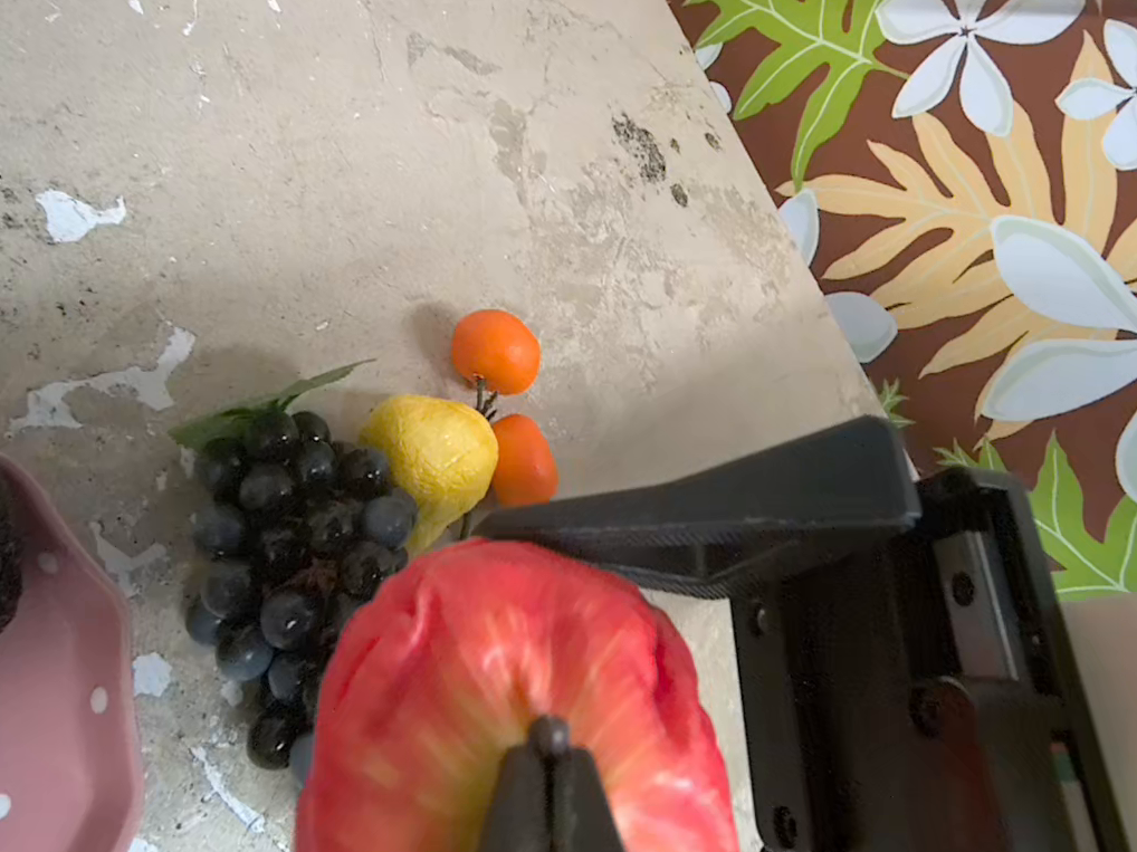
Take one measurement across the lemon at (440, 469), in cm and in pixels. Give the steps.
Physical size ~ 4.9 cm
Endpoints: (408, 395), (461, 515)
Apparent size = sqrt((461 - 408)**2 + (515 - 395)**2) = 131 px
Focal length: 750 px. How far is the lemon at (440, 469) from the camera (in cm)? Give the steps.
Depth = focal length * physical size / apparent size = 750 * 4.9 / 131 = 28.1 cm
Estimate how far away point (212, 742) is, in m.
0.25
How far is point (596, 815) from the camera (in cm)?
8.1
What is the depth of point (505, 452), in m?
0.33
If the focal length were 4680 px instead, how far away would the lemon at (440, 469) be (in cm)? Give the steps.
Depth = focal length * physical size / apparent size = 4680 * 4.9 / 131 = 175.1 cm
